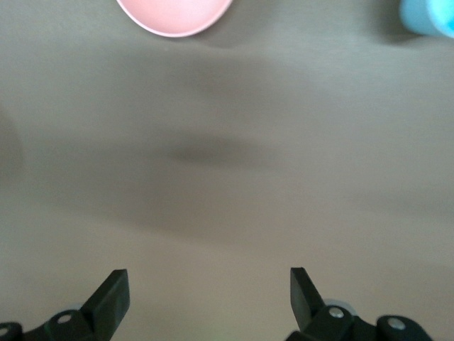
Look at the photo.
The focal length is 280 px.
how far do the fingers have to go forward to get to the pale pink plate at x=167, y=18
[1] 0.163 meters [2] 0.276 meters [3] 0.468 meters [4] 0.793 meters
[1]
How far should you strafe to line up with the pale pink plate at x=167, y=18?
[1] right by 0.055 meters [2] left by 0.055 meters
[2]
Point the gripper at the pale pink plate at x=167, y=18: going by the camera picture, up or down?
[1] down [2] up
[2]
